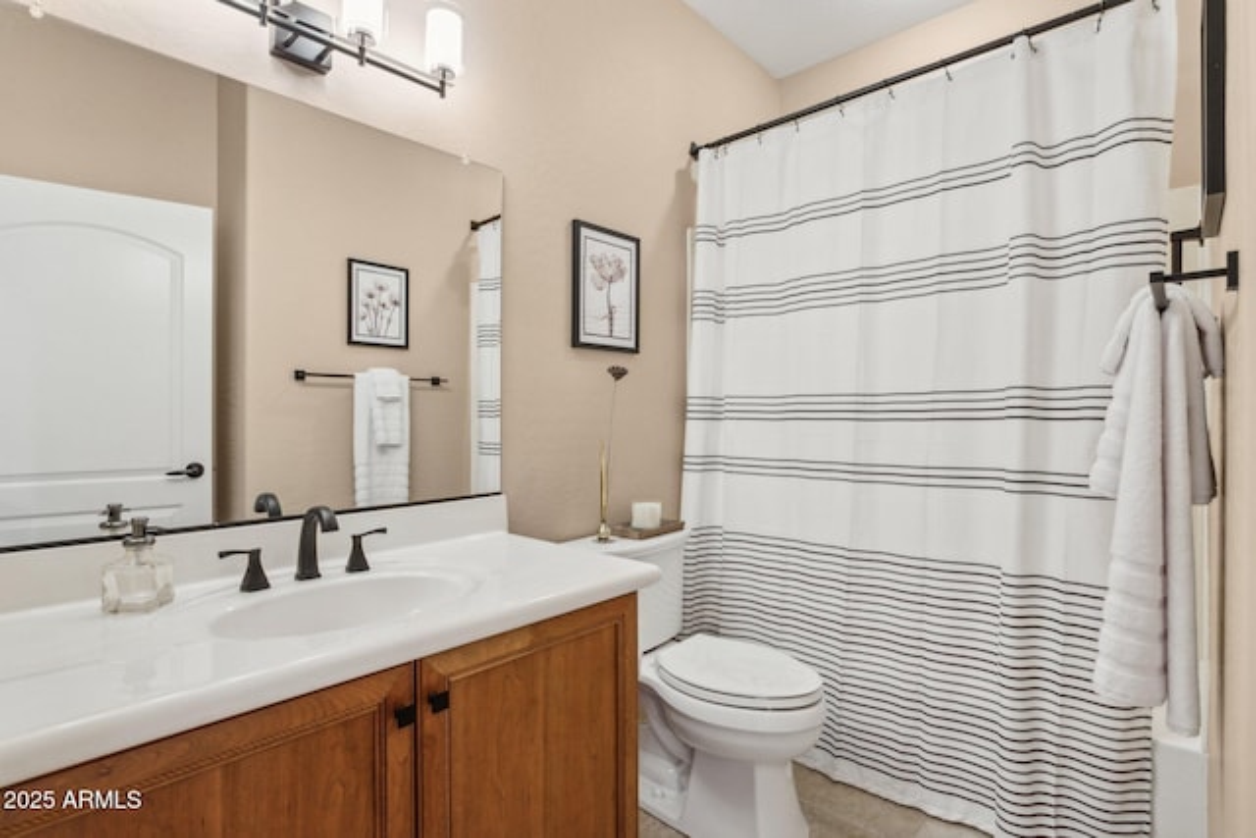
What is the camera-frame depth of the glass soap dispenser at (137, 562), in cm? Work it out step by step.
Edge pixels: (137, 517), (137, 612)
Real size across the view ~ 16.1 cm
Size in pixels = 612 - 517 = 95 px
Focal length ~ 620 px
Distance from the camera = focal length * real size / size in pixels = 620 * 16.1 / 95 = 105.1 cm
